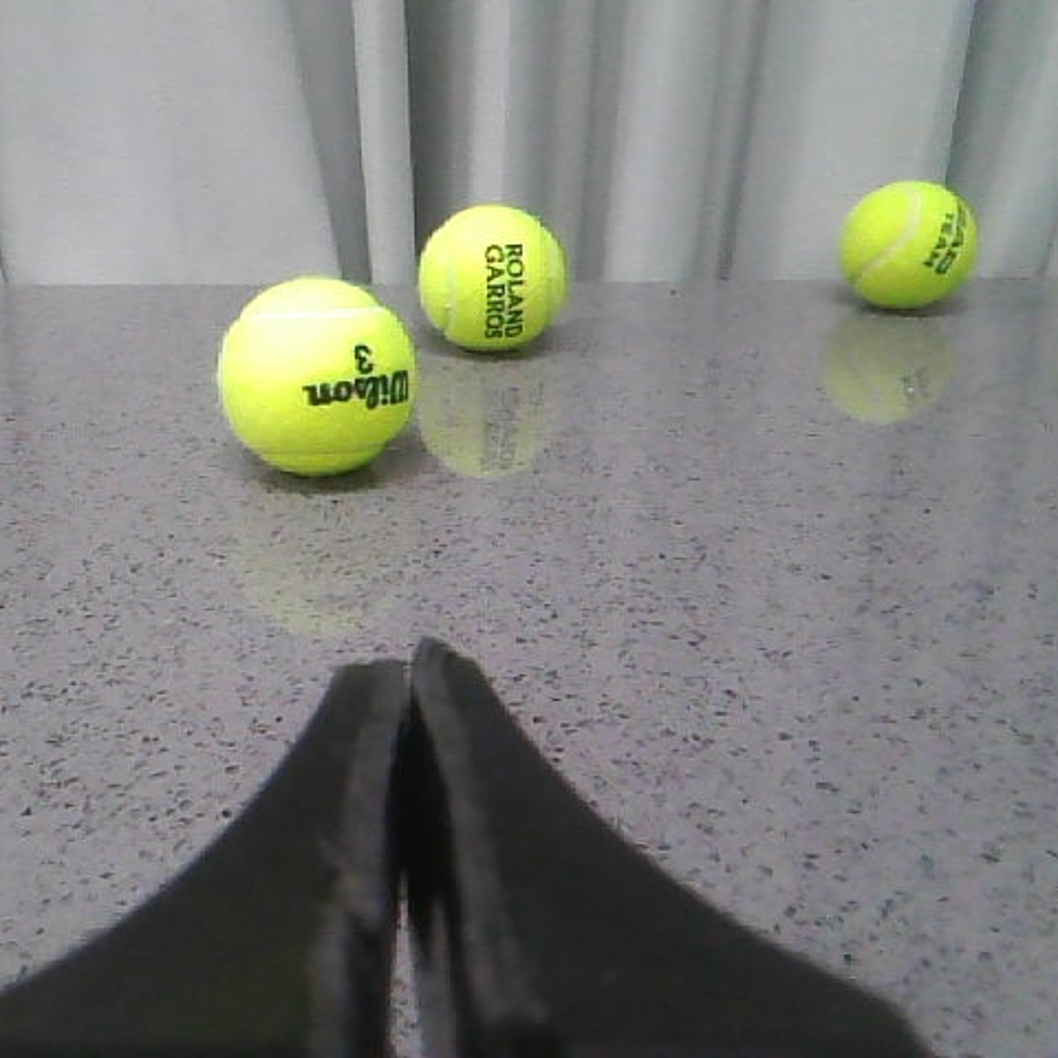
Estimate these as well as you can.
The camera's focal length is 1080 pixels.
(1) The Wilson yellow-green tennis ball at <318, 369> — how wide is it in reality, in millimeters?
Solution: I'd say 65mm.
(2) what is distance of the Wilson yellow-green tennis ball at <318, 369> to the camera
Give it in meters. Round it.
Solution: Close to 0.35m.
